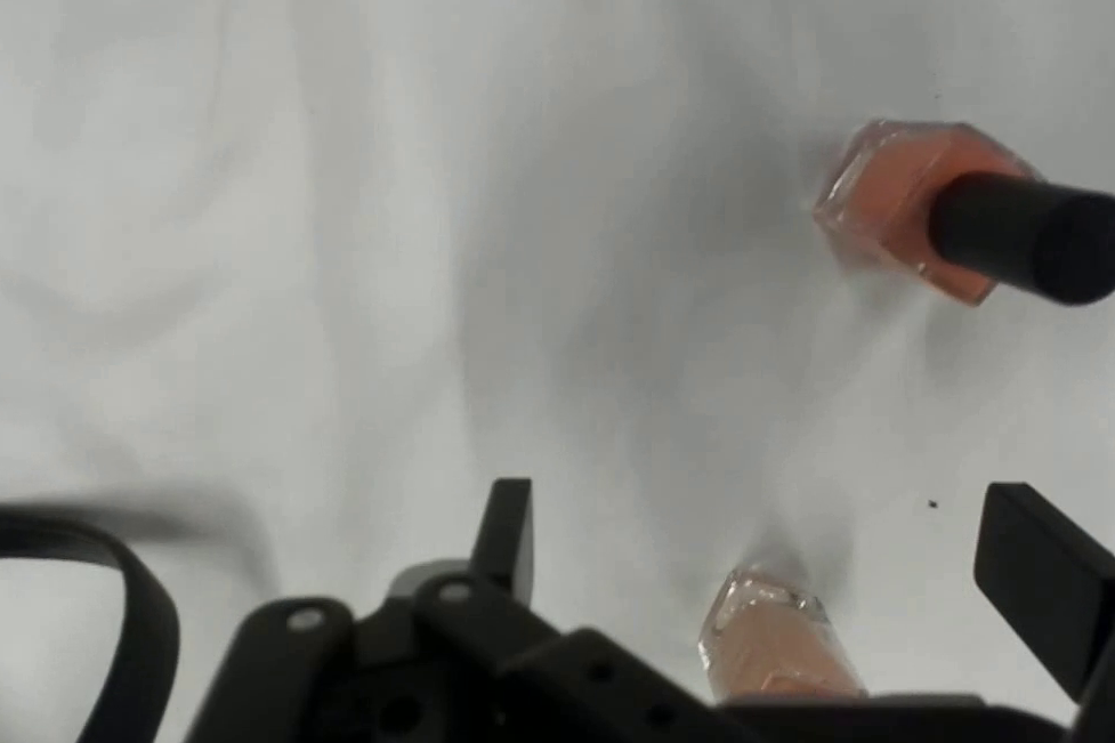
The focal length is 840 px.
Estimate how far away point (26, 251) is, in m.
0.195
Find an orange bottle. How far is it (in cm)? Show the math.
Location: (899, 193)
Edge pixels: (951, 296), (1007, 150)
Size in the image = √((1007 - 951)² + (296 - 150)²) = 156 px
Physical size ≈ 2.8 cm
Distance from the camera = focal length × physical size / size in the image = 840 × 2.8 / 156 = 15.1 cm
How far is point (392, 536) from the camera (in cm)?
22.3
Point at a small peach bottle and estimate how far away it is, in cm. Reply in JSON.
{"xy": [777, 651], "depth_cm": 20.3}
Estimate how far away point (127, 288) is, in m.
0.198
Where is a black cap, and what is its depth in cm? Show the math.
Location: (1037, 237)
Edge pixels: (1023, 289), (1044, 181)
Size in the image = √((1044 - 1023)² + (289 - 181)²) = 110 px
Physical size ≈ 1.7 cm
Distance from the camera = focal length × physical size / size in the image = 840 × 1.7 / 110 = 13.0 cm
